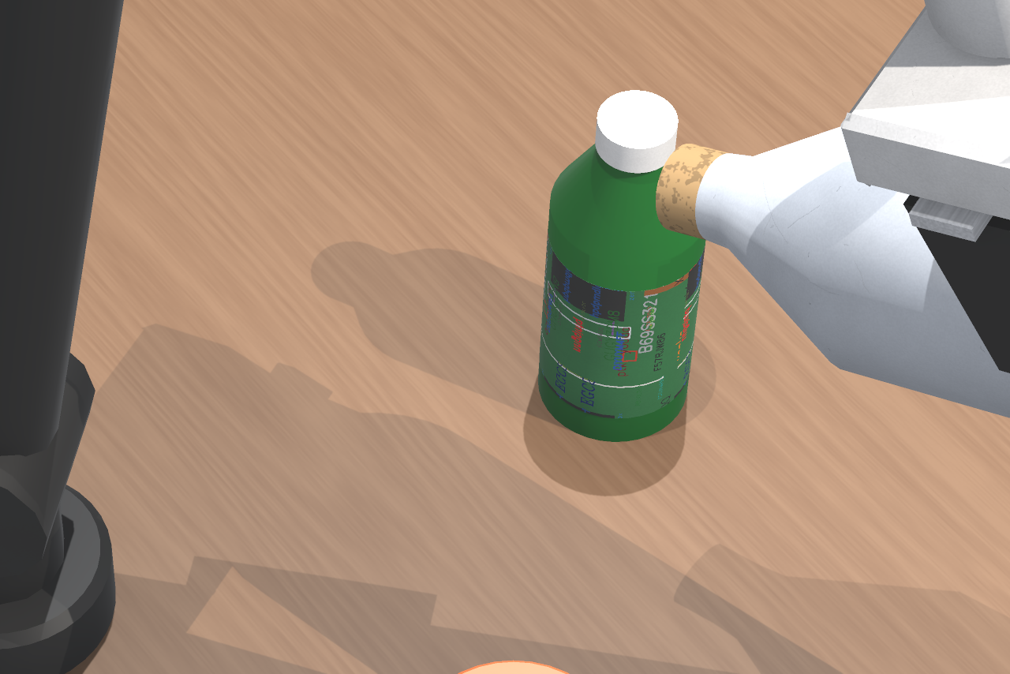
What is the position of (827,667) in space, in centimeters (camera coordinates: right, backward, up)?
(12.2, -124.5, -12.5)

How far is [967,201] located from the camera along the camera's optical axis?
0.91m

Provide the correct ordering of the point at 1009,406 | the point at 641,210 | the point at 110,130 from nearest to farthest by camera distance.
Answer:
the point at 1009,406 → the point at 641,210 → the point at 110,130

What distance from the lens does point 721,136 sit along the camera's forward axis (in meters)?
1.42

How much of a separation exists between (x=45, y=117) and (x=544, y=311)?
329 millimetres

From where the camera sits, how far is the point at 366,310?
135.2 centimetres

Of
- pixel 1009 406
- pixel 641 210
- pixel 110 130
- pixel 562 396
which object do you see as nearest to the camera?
pixel 1009 406

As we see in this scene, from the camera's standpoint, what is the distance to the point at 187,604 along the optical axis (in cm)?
125.3

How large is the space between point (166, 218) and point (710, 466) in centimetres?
25.7

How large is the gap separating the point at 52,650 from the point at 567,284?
238 mm

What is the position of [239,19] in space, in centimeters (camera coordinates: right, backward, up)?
(-11.8, -145.9, 14.1)

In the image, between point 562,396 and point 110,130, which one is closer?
point 562,396

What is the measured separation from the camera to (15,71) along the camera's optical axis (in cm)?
98.9

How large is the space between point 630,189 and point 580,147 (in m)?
0.20

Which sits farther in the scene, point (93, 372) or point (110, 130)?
point (110, 130)

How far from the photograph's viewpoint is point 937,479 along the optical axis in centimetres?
130.5

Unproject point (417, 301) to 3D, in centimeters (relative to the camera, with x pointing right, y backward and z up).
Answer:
(-3.6, -135.6, 1.5)

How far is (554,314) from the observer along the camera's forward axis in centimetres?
127.6

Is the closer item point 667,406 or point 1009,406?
point 1009,406

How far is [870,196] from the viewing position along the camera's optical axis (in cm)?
101.7

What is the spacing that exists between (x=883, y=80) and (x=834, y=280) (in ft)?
0.37

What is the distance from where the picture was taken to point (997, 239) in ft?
3.04

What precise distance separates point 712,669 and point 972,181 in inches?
14.96
